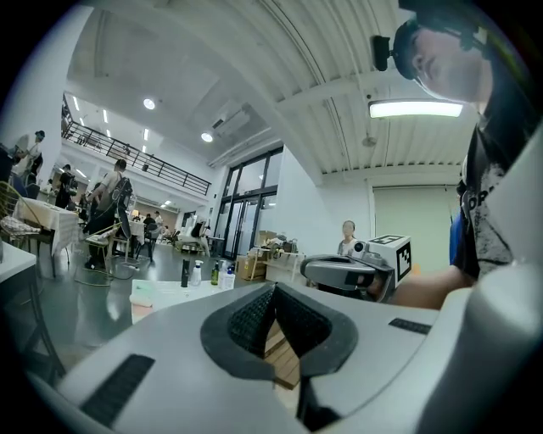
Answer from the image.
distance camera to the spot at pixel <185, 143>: 518.1 centimetres.
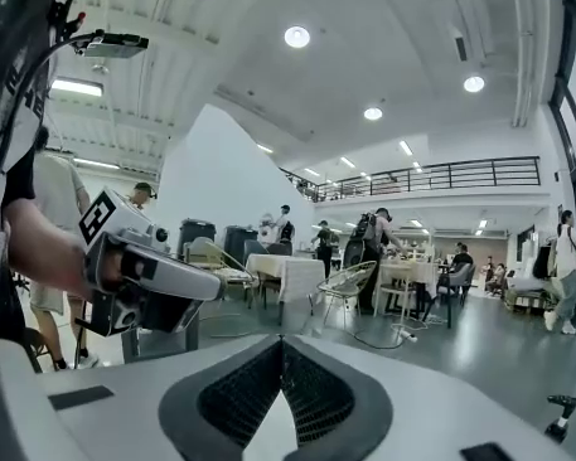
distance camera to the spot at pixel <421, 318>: 201.9 centimetres.
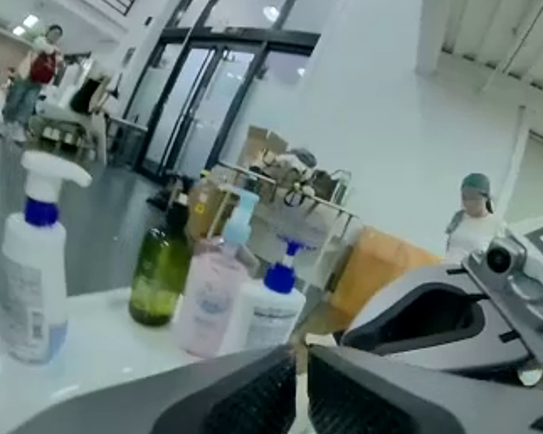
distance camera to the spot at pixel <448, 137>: 196.7 centimetres.
